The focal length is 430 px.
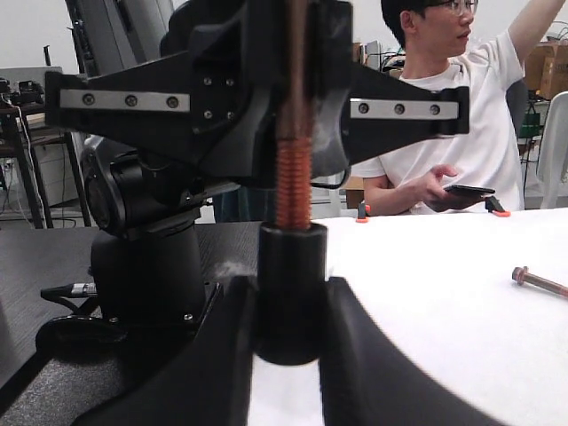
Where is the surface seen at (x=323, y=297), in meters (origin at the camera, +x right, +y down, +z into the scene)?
(0.008, 0.026, 0.110)

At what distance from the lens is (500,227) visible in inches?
23.54

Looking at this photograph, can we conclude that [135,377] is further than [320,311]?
Yes

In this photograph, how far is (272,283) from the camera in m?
0.108

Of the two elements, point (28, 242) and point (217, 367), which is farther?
point (28, 242)

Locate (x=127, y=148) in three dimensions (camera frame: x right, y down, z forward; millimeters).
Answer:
(-140, -39, 375)

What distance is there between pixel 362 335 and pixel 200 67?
0.381ft

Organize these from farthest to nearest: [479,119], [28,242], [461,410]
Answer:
[479,119] → [28,242] → [461,410]

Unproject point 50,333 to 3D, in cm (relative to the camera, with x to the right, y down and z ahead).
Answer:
(-21.0, 12.2, 38.2)

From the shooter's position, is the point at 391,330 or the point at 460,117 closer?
the point at 460,117

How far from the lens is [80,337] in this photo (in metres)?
0.386

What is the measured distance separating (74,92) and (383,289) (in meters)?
0.373

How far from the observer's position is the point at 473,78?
90.8cm

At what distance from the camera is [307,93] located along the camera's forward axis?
102 millimetres

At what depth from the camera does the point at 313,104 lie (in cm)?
10.4

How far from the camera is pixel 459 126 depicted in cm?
18.0

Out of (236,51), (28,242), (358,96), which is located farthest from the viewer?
(28,242)

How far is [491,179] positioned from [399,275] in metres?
0.490

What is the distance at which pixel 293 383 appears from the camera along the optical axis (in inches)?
13.07

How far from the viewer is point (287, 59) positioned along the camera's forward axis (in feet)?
0.327

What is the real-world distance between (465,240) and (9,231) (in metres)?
0.697

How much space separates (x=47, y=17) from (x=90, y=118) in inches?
144.39

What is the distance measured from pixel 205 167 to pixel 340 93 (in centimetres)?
6.9
